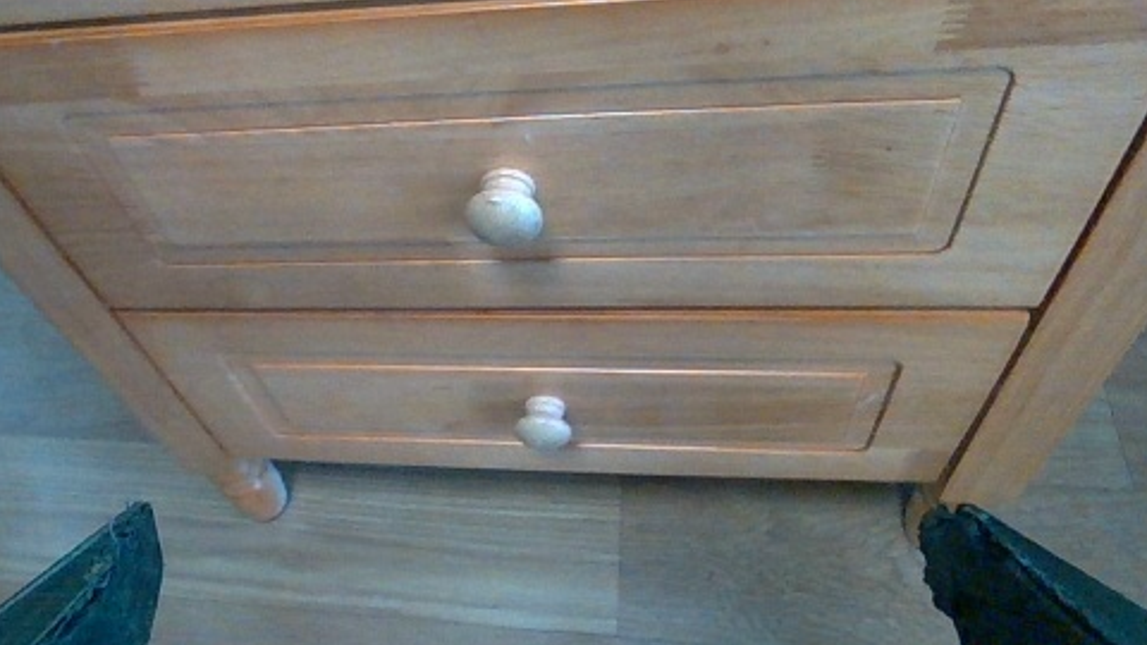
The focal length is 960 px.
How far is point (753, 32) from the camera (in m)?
0.26
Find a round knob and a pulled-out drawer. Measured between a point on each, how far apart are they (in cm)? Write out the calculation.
Round knob: pixel (505, 213), depth ≈ 30.4 cm
Pulled-out drawer: pixel (648, 392), depth ≈ 42.6 cm
Difference across the image ≈ 9.7 cm
Depth difference = 42.6 - 30.4 = 12.2 cm
Straight-line distance = √(difference across the image² + depth difference²) = √(9.7² + 12.2²) = 15.6 cm
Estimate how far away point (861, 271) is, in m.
0.34
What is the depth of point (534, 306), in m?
0.38
